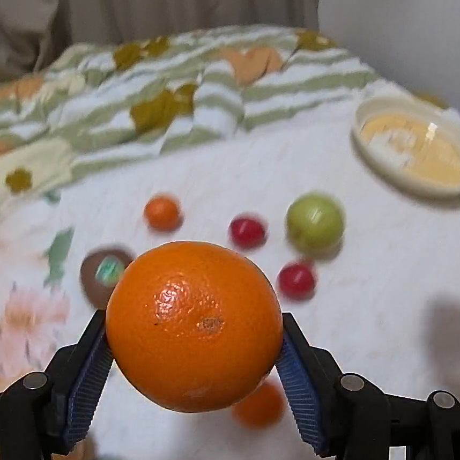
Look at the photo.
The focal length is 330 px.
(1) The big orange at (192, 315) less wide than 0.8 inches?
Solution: no
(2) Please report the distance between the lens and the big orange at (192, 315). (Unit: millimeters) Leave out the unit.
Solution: 86
